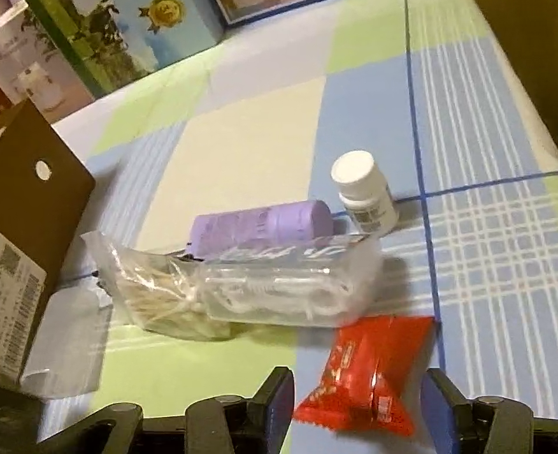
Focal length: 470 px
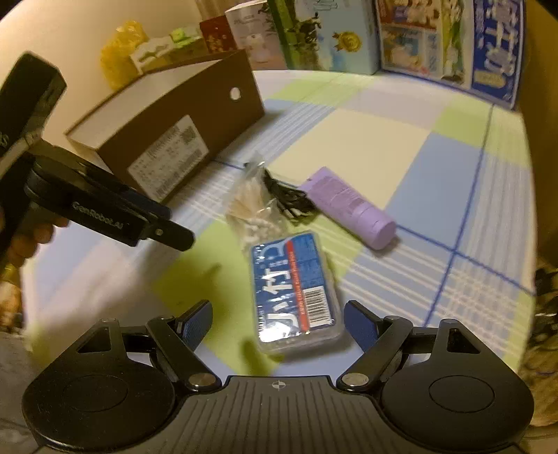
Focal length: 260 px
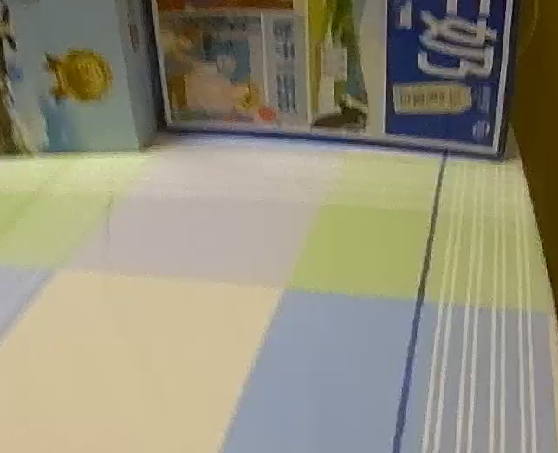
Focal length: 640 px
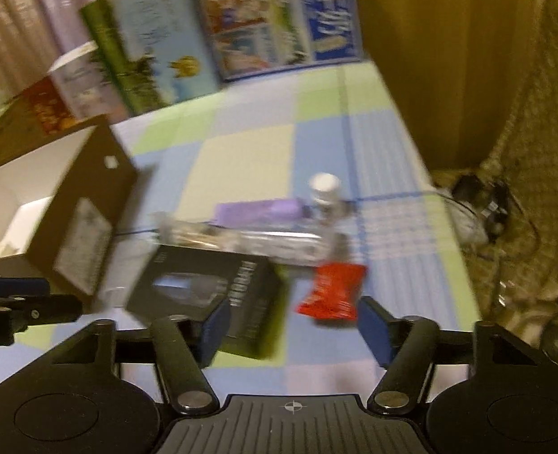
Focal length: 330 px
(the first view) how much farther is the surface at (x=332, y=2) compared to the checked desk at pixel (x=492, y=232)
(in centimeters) 28.2
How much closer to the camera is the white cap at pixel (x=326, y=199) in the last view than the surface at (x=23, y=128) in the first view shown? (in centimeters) 5.3
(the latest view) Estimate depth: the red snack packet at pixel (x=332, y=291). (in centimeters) 26.2
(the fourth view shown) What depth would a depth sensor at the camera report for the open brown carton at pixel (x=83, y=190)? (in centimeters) 35.3
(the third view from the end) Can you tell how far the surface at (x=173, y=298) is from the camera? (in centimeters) 22.0
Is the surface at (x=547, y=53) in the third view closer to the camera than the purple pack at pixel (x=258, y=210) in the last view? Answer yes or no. No.
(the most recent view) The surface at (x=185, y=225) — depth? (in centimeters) 33.2
